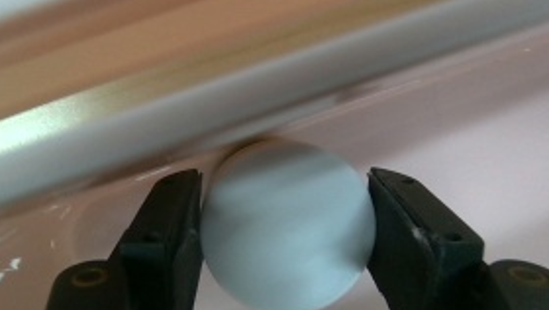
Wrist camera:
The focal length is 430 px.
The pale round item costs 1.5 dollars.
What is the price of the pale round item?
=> 1.5 dollars
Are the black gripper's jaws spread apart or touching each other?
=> Spread apart
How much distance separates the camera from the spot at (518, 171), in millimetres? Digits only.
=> 163
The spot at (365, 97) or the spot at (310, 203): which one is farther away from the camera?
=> spot at (365, 97)
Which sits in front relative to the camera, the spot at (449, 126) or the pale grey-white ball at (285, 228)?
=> pale grey-white ball at (285, 228)
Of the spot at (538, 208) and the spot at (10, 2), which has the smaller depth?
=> spot at (10, 2)
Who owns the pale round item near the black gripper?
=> I can't tell from the photo who owns it.
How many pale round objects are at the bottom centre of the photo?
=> There is one pale round object.
